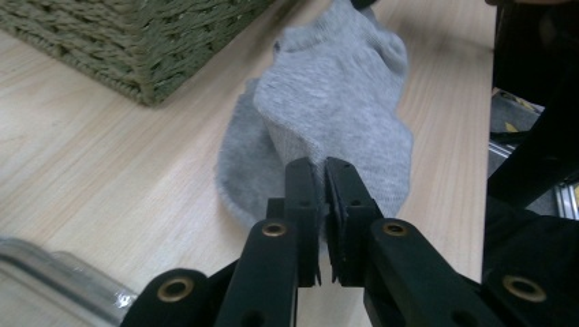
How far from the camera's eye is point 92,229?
4.98 inches

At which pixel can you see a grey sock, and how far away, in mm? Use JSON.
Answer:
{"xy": [342, 102], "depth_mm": 132}

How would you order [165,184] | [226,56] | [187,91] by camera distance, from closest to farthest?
[165,184] < [187,91] < [226,56]

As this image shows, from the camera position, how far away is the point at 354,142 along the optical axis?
0.388 feet

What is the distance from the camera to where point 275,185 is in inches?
5.27

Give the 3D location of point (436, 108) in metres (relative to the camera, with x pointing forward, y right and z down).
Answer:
(0.223, 0.112, -0.042)

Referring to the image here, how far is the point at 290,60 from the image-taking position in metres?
0.14

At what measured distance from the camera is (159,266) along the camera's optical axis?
0.409ft

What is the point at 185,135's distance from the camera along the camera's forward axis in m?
0.16

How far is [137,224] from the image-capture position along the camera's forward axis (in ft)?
0.43

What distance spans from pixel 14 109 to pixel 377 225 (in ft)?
0.60

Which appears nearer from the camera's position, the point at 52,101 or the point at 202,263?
the point at 202,263

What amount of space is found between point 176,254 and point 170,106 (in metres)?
0.09

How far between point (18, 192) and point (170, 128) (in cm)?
7.0

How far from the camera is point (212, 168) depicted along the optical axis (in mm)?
155

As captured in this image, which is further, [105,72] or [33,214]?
[105,72]

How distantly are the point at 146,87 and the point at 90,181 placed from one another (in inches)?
2.12

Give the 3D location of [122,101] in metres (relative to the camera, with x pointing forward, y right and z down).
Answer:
(0.164, -0.093, -0.034)
